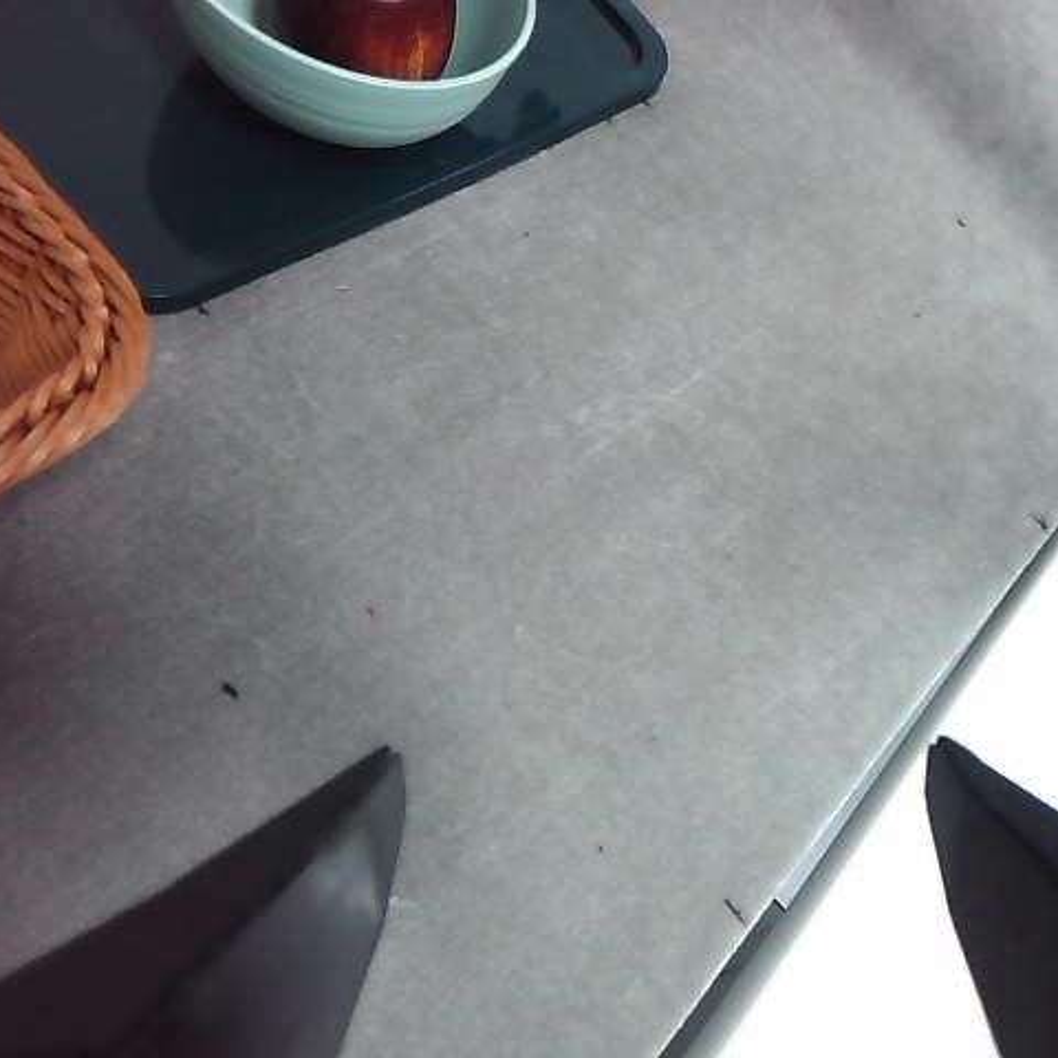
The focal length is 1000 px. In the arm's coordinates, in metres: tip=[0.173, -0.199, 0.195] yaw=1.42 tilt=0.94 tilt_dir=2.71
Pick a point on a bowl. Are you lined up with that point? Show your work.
Bowl: at (336, 104)
Where the gripper would land if it went straight down: (443, 958)
Gap right in the picture ≈ -0.067 m
Gap up in the picture ≈ 0.237 m
Picture right, in the arm's axes = (cos(yaw), sin(yaw)) = (cos(1.42), sin(1.42)) = (0.150, 0.989)
Picture up, in the arm's axes = (-sin(yaw), cos(yaw)) = (-0.989, 0.150)
Move = gap right × picture right + gap up × picture up = -0.067 × (0.150, 0.989) + 0.237 × (-0.989, 0.150) = (-0.244, -0.031) m
New position = tip + move = (0.173, -0.199) + (-0.244, -0.031) = (-0.071, -0.230) m
Length of the move = √((-0.244)² + (-0.031)²) = 0.246 m
Lined up (within 0.02 m)? 0.246 ≥ 0.02, so no
